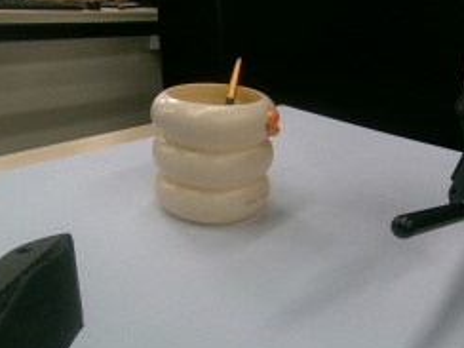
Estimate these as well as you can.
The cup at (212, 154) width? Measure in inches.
3.8in
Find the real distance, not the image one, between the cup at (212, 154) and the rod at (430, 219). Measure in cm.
16.7cm
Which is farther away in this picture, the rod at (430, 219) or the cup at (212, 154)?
the cup
